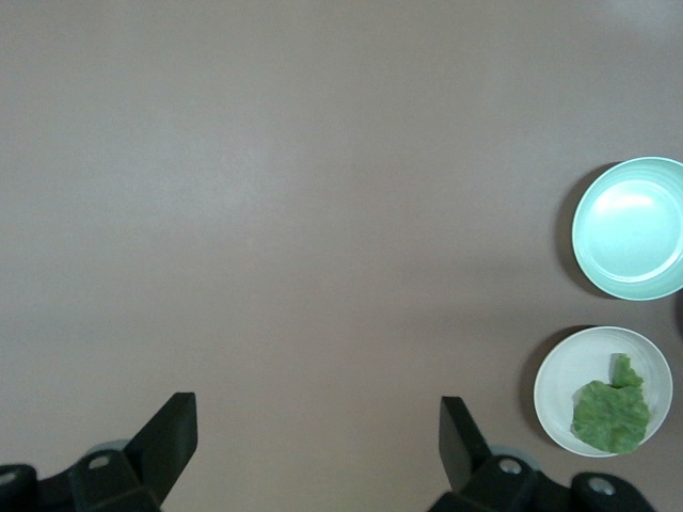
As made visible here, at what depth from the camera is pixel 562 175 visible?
0.580 metres

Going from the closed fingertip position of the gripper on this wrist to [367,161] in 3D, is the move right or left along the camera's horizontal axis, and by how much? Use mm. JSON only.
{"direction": "right", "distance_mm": 42}

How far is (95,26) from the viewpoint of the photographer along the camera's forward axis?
0.565 m

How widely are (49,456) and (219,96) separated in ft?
1.996

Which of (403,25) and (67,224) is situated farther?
(67,224)

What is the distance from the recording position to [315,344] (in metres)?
0.614

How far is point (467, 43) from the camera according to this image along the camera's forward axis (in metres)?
0.561

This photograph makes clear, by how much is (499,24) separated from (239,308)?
1.769 ft

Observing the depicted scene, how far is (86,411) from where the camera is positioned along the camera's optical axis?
63.0 cm

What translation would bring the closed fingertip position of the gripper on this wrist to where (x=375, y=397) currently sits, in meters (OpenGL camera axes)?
(0.056, -0.144, -0.457)

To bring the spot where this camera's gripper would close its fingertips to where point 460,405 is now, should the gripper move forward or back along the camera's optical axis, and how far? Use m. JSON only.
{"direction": "back", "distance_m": 0.024}

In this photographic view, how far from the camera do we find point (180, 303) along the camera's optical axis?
609mm

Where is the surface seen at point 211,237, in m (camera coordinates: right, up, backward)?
(-0.192, 0.034, -0.597)

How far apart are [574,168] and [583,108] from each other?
0.082 m

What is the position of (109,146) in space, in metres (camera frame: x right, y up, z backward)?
(-0.335, 0.162, -0.583)

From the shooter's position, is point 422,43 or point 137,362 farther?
point 137,362

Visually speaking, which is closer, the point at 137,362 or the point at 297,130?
the point at 297,130

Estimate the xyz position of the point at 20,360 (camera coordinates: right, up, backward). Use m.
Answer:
(-0.492, -0.151, -0.622)

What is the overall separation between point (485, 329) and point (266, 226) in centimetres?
35.3

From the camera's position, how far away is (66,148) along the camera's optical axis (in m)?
0.584

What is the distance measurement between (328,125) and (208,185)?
0.621 feet

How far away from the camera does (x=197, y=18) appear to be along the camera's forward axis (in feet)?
1.843

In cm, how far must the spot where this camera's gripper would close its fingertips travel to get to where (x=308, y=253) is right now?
44.2

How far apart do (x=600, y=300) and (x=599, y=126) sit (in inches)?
9.76

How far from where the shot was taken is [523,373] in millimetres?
615
